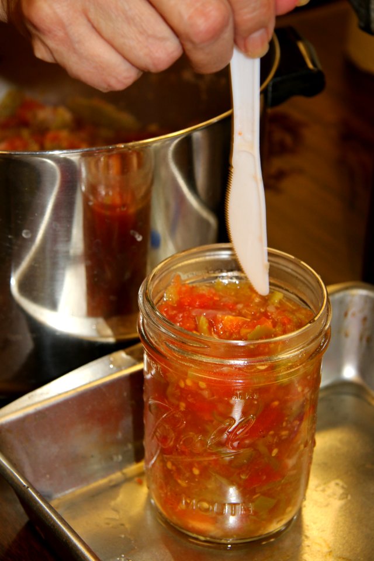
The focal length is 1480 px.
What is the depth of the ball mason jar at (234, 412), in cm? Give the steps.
Edges: (227, 243), (227, 544)
Real size ~ 13.1 cm
Size in pixels = 544 - 243 = 301 px
Depth = focal length * real size / size in pixels = 1480 * 13.1 / 301 = 64.4 cm
